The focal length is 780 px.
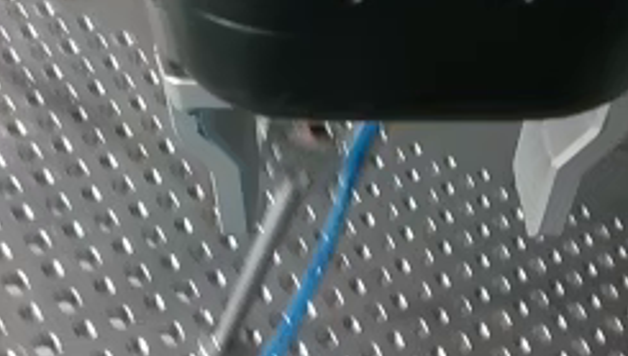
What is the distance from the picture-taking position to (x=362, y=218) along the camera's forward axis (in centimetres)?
37.3

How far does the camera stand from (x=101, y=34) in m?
0.39

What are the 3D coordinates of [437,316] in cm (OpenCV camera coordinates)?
(5.5, 6.2, 35.0)

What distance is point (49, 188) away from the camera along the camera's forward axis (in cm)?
32.4

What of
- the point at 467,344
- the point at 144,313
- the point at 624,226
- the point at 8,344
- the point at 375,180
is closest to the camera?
the point at 8,344

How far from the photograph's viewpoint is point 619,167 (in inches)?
18.21

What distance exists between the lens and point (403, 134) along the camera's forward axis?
1.373 feet

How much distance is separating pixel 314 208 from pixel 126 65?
0.385ft

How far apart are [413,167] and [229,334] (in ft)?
0.51

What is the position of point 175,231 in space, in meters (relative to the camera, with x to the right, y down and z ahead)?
(-0.058, 0.023, 0.330)

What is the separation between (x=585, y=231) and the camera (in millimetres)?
414

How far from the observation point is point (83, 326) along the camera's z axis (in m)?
0.29

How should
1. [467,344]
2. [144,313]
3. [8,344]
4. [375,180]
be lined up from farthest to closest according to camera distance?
[375,180]
[467,344]
[144,313]
[8,344]

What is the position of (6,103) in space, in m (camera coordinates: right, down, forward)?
(-0.135, -0.033, 0.346)

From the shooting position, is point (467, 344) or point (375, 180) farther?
point (375, 180)

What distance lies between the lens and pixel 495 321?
1.177 feet

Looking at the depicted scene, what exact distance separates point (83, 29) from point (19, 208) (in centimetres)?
11.5

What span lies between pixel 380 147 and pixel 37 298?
18.8 cm

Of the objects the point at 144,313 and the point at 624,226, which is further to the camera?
the point at 624,226

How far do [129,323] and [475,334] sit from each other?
150 mm

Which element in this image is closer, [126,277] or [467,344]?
[126,277]

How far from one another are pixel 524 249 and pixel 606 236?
58 mm

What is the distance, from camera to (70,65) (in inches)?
14.67
